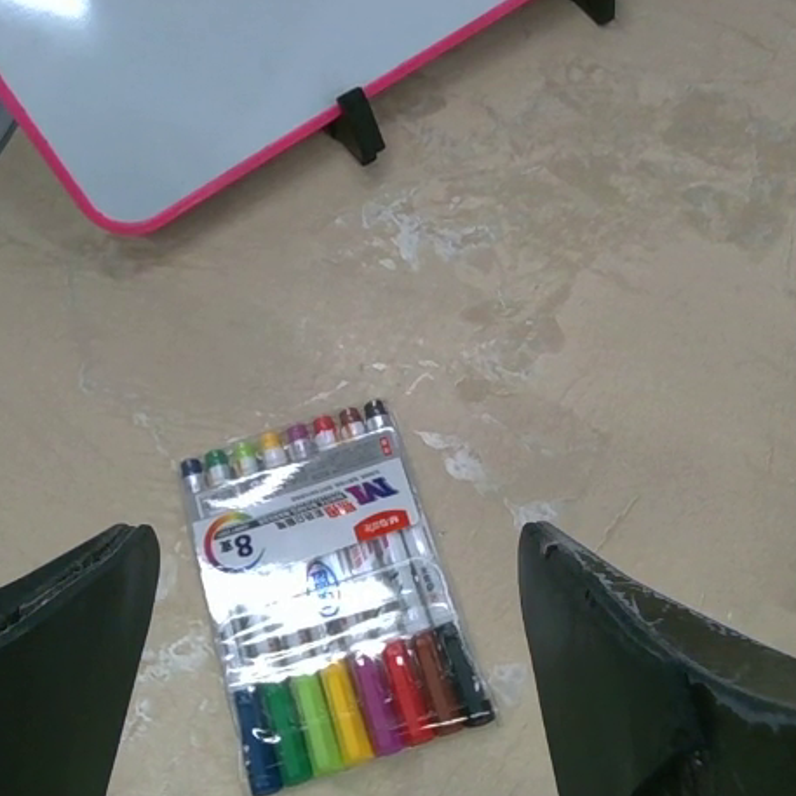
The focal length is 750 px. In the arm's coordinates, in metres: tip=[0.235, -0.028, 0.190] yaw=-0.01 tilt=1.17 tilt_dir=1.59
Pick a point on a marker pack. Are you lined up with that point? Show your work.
Marker pack: at (354, 685)
Going straight down, the gripper lands at: (377, 611)
Offset right in the picture ~ -0.009 m
Offset up in the picture ~ -0.029 m
Picture right, in the arm's axes = (cos(yaw), sin(yaw)) = (cos(-0.01), sin(-0.01)) = (1.000, -0.010)
Picture up, in the arm's axes = (-sin(yaw), cos(yaw)) = (0.010, 1.000)
Move = offset right * picture right + offset up * picture up = -0.009 * (1.000, -0.010) + (-0.029) * (0.010, 1.000) = (-0.009, -0.029) m
Target = tip + move = (0.235, -0.028) + (-0.009, -0.029) = (0.226, -0.057) m
Distance to move = sqrt((-0.009)**2 + (-0.029)**2) = 0.030 m
Lined up (within 0.02 m)? 0.030 >= 0.02, so no
